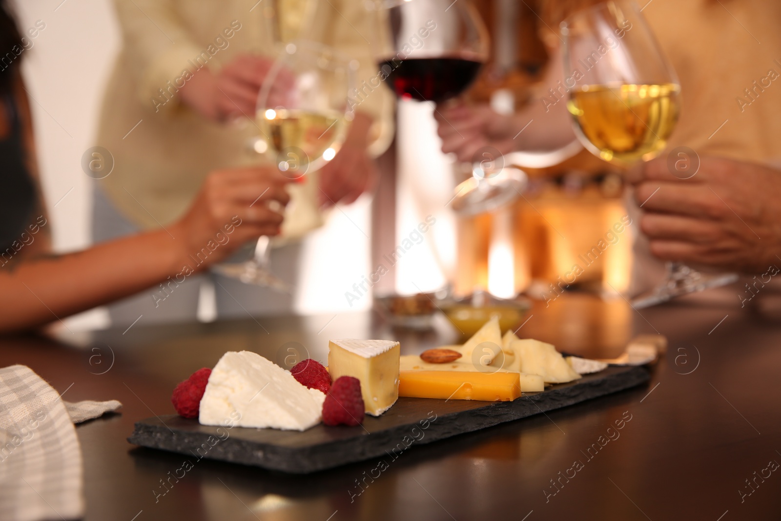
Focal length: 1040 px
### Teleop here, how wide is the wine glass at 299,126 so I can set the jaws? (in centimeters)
8 cm

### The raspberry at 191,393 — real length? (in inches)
1 in

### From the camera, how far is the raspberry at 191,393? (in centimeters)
48 cm

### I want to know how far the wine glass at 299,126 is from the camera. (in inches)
35 in

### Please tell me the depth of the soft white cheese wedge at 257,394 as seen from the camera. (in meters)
0.47 m

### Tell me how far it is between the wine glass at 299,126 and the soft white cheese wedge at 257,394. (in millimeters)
451 mm

